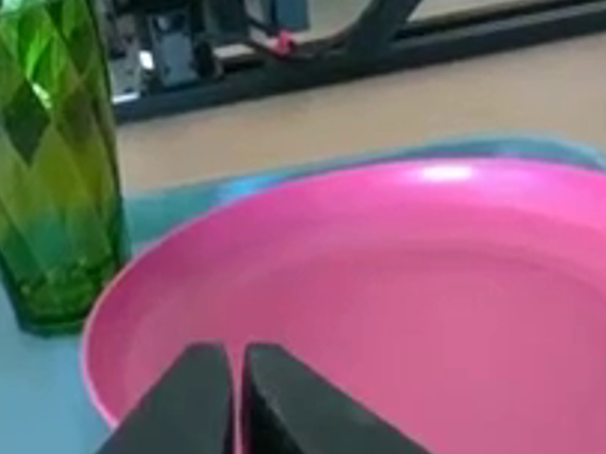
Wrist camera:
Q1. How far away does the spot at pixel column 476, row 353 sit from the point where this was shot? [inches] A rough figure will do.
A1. The camera is 15 in from the spot at pixel column 476, row 353.

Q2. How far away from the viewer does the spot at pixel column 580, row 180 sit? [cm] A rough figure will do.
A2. Close to 44 cm.

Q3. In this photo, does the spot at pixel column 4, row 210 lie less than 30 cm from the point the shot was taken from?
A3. no

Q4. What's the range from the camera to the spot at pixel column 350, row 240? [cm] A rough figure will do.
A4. Estimated at 46 cm.

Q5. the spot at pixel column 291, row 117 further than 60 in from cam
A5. no

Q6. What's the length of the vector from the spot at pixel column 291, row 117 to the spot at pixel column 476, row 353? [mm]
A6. It comes to 329 mm.

